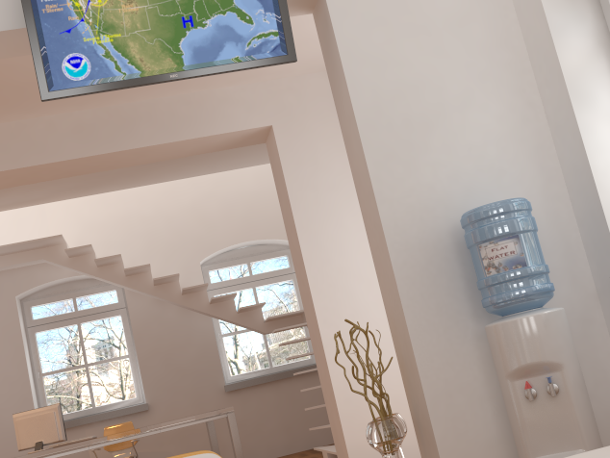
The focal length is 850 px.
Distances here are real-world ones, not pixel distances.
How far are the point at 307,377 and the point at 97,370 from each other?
137 inches

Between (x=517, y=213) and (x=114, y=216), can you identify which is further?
(x=114, y=216)

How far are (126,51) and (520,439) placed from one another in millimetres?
2852

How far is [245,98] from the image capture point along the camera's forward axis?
287 inches

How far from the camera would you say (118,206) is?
10903mm

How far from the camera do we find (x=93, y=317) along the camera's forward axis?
10.9 meters

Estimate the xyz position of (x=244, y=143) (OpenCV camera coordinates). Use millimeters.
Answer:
(-538, -762, 7638)

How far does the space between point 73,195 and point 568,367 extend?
21.8ft

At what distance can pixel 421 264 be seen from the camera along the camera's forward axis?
15.3 ft

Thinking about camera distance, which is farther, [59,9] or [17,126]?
[17,126]

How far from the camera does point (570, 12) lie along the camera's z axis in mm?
4783

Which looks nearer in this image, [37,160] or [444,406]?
[444,406]

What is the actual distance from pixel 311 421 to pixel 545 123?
6639mm

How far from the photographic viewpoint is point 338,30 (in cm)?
487

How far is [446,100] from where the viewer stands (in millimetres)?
4891

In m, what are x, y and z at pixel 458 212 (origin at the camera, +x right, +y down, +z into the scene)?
(0.85, -0.09, 4.75)

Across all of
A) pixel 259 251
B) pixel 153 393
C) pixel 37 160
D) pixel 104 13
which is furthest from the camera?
pixel 259 251

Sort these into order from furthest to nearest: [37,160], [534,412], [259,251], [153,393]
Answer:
[259,251] → [153,393] → [37,160] → [534,412]

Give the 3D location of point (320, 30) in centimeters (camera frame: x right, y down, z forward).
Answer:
(10, -120, 514)

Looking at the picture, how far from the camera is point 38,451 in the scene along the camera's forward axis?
820cm

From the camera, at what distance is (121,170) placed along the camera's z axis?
8993mm

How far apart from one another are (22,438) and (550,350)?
606 cm

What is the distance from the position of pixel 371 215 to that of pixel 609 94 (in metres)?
1.46
